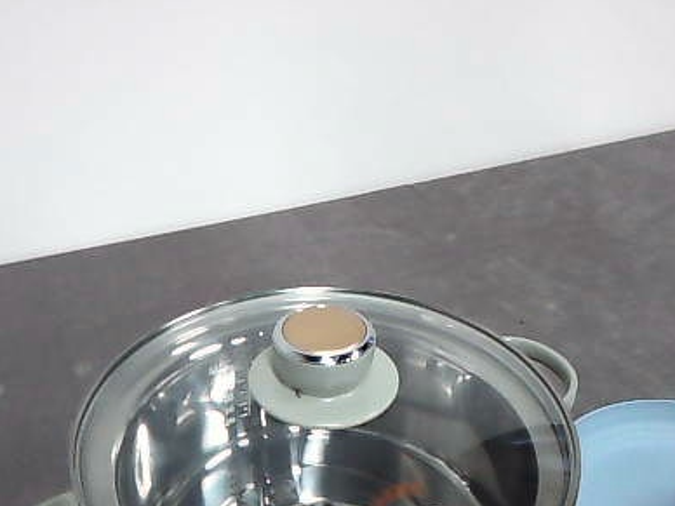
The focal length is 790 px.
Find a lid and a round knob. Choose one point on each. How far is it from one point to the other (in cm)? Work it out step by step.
Lid: at (378, 406), depth ≈ 34.7 cm
Round knob: at (324, 345), depth ≈ 33.6 cm
Offset in the image plane ≈ 3.6 cm
Depth offset = 34.7 − 33.6 = 1.1 cm
Distance = √(offset in the image plane² + depth offset²) = √(3.6² + 1.1²) = 3.8 cm
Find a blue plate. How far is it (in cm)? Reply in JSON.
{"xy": [656, 456], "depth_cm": 54.5}
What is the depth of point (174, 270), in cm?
73.9
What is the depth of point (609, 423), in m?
0.563
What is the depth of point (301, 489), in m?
0.416
